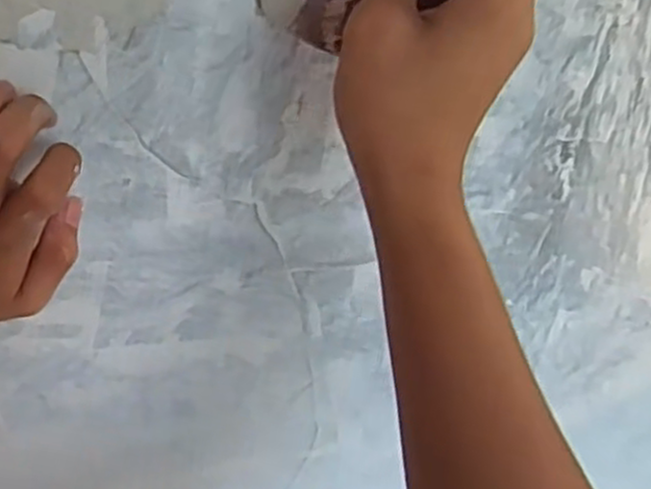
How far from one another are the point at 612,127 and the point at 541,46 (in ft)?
0.264

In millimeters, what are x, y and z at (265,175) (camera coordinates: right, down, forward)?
(-34, -39, 416)

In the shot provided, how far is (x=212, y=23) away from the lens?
0.358m

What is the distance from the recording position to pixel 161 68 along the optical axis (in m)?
0.360

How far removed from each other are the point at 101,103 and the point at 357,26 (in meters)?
0.137

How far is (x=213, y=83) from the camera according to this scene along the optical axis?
0.375 metres

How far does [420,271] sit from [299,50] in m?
0.140

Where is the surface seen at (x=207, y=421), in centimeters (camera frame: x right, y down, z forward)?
(-8.0, 11.3, 50.5)

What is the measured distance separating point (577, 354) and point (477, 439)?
0.313m

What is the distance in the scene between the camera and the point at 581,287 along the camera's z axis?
55.3 centimetres

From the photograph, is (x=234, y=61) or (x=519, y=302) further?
(x=519, y=302)

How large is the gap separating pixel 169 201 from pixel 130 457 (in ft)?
0.632

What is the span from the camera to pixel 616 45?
454 mm

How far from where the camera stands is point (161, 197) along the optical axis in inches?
15.73

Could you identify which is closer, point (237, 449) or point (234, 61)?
point (234, 61)

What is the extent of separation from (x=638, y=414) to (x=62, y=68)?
1.741ft

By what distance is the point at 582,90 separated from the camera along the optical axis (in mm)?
463

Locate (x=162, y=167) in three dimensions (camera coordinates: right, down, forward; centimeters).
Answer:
(-8.7, -4.1, 39.0)

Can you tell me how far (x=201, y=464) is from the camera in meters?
0.527

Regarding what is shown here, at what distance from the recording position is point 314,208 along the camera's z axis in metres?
0.438
